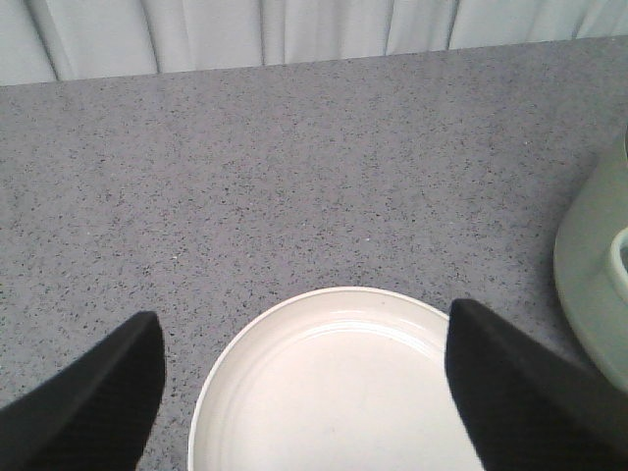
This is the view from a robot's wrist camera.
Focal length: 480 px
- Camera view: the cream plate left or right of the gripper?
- Right.
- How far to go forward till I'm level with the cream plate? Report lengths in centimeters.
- 15.4cm.
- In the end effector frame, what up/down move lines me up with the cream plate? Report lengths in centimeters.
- Down 14.8cm.
